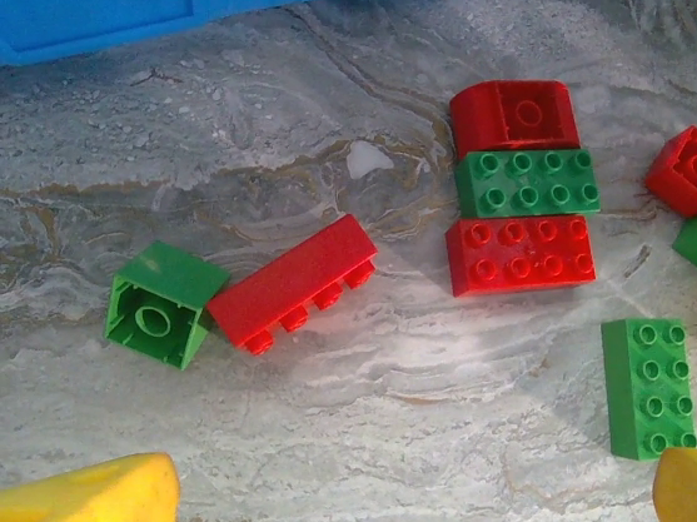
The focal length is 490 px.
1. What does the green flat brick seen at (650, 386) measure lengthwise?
about 2.5 inches
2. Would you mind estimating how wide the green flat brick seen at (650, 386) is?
about 1.5 inches
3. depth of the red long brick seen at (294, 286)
about 7.1 inches
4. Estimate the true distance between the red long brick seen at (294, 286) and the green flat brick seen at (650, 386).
about 6.4 inches
